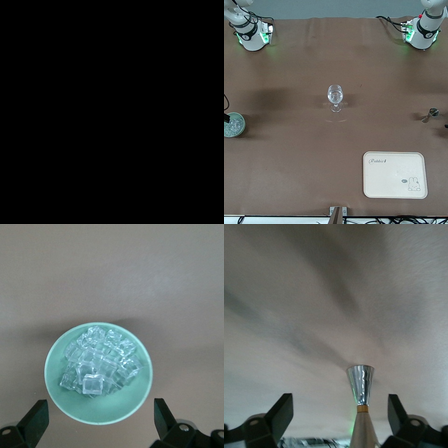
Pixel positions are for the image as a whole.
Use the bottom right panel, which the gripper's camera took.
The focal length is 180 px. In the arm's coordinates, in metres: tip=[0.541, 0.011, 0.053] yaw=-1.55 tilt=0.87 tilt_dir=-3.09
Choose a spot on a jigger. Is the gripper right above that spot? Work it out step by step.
Jigger: at (360, 382)
Going straight down, the gripper lands at: (339, 349)
Gap right in the image ≈ 0.024 m
Gap up in the image ≈ -0.058 m
Image right, in the arm's axes = (cos(yaw), sin(yaw)) = (cos(-1.55), sin(-1.55)) = (0.021, -1.000)
Image up, in the arm's axes = (-sin(yaw), cos(yaw)) = (1.000, 0.021)
Move = gap right × image right + gap up × image up = 0.024 × (0.021, -1.000) + (-0.058) × (1.000, 0.021) = (-0.057, -0.025) m
Goal = tip + move = (0.541, 0.011) + (-0.057, -0.025) = (0.484, -0.014) m
Distance to move = √((-0.057)² + (-0.025)²) = 0.062 m
Lined up (within 0.02 m)? 0.062 ≥ 0.02, so no
